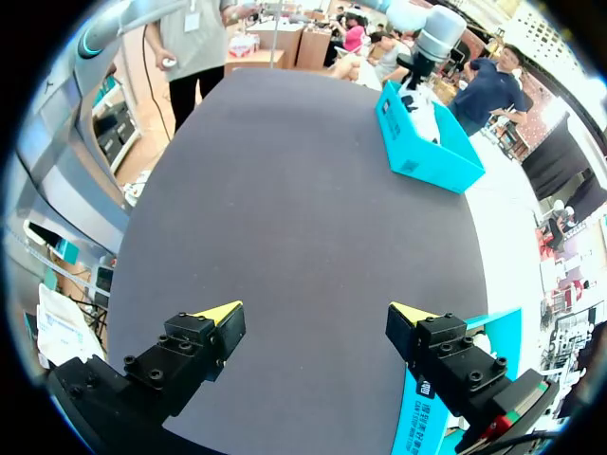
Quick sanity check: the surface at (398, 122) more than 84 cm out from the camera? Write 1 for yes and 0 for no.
0
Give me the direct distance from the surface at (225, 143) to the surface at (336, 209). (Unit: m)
0.335 m.
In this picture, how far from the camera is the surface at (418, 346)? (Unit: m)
0.068 m.
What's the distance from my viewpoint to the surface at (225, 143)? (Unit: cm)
44.4 cm.
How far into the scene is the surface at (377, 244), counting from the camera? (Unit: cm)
41.0 cm.
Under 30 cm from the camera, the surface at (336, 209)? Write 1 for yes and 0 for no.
0
